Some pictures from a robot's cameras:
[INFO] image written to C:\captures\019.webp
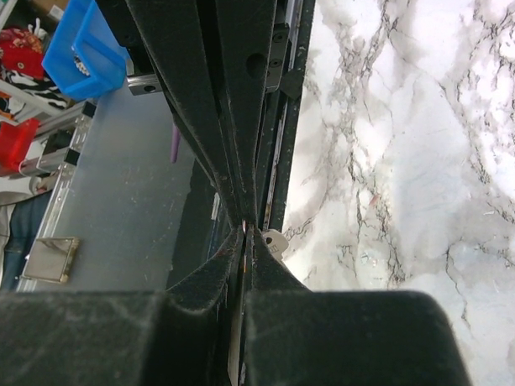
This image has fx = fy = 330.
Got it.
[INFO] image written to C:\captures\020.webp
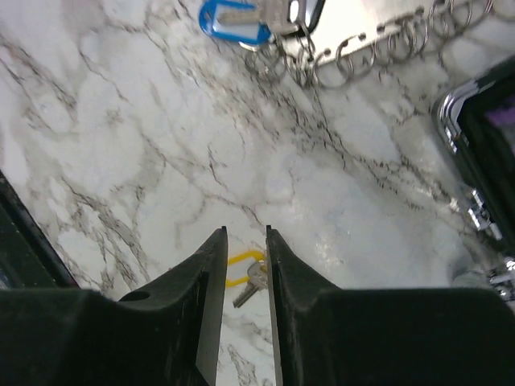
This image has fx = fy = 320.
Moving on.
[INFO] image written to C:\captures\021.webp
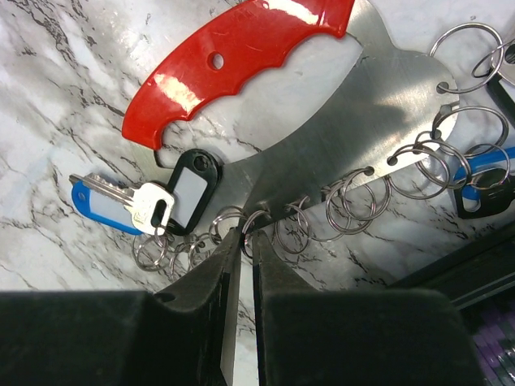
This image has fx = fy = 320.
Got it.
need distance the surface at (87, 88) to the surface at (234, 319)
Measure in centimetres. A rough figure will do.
13 cm
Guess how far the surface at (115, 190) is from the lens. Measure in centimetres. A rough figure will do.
17 cm
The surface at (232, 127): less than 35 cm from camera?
yes
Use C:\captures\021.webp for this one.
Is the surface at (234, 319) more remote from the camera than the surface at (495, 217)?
no
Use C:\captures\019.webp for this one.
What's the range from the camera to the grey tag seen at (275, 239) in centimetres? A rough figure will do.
18 cm
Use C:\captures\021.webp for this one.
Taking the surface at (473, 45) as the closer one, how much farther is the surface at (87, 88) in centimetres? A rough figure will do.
4 cm
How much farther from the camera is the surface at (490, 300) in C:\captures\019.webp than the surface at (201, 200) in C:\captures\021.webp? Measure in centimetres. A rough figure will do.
6 cm
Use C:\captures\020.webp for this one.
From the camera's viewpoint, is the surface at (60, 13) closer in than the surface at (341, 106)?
no
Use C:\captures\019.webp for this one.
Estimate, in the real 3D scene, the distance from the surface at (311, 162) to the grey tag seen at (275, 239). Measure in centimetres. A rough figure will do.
17 cm
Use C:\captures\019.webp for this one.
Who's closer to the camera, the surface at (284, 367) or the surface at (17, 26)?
the surface at (284, 367)
